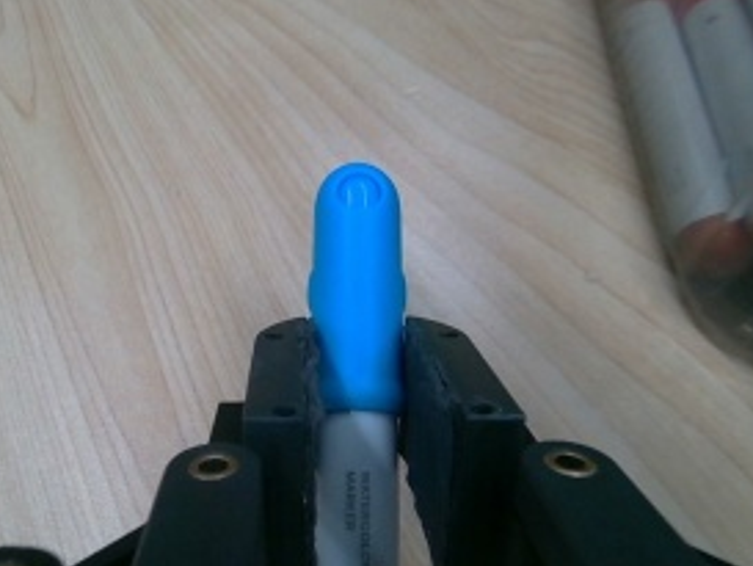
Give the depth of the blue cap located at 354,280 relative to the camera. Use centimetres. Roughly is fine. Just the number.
10
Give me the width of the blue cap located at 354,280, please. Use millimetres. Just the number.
17
